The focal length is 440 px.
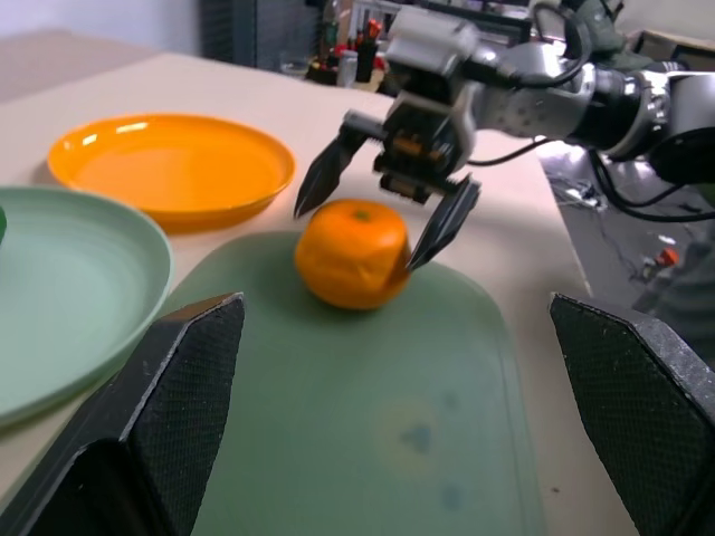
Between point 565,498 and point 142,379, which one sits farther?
point 565,498

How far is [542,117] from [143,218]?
0.296 metres

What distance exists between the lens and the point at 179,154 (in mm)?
417

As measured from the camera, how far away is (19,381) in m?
0.202

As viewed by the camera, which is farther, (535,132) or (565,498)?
(535,132)

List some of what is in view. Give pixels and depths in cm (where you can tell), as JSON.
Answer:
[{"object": "orange", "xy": [350, 252], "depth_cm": 24.7}, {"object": "yellow plate", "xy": [173, 166]}]

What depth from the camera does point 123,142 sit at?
16.19 inches

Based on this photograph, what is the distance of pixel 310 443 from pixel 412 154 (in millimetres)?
187

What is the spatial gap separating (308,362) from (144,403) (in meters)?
0.181

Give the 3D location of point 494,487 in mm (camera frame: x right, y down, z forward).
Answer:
(61, 98, 198)

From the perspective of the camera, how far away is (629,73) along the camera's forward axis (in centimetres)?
32.8

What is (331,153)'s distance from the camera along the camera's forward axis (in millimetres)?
306

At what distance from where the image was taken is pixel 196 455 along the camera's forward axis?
0.239 feet

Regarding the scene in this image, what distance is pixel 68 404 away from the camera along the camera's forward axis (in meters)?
0.198

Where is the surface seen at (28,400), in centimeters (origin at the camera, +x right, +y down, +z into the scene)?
(-13.9, 5.5, 18.2)

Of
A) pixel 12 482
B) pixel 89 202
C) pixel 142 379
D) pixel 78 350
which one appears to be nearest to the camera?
pixel 142 379

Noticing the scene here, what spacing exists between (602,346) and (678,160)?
32.6 cm

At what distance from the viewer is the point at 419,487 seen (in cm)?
19.3
